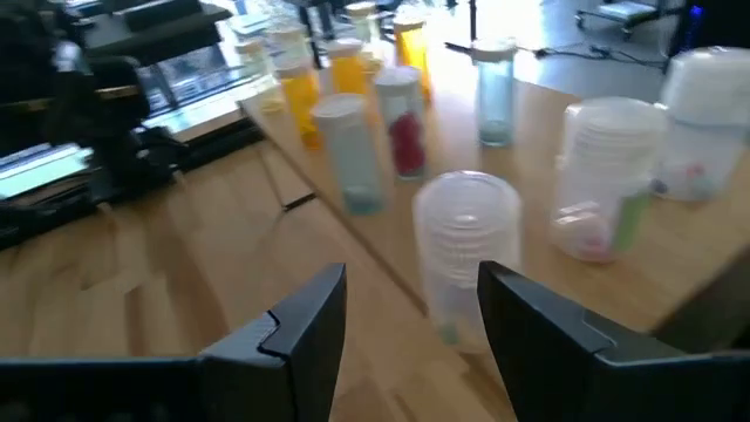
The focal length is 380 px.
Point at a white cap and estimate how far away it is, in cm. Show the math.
Pixel: (490, 50)
Endpoints: (472, 52), (517, 48)
Size in pixels = sqrt((517 - 472)^2 + (52 - 48)^2) = 45 px
True size: about 2.4 cm
Depth = focal length * true size / size in pixels = 380 * 2.4 / 45 = 20.3 cm
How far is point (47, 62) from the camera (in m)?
0.357
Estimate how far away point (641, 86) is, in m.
2.238
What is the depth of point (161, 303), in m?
0.391
